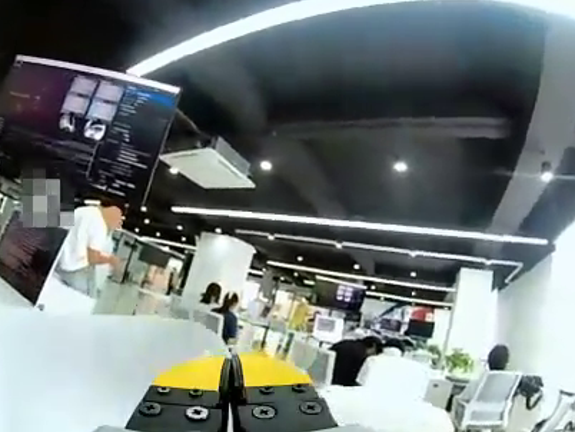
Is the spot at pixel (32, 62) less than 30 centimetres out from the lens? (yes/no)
No
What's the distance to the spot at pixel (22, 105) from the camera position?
Around 57 centimetres
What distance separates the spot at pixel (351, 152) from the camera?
Around 316 centimetres
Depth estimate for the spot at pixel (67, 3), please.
Around 163 centimetres
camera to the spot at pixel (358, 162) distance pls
Around 328 centimetres
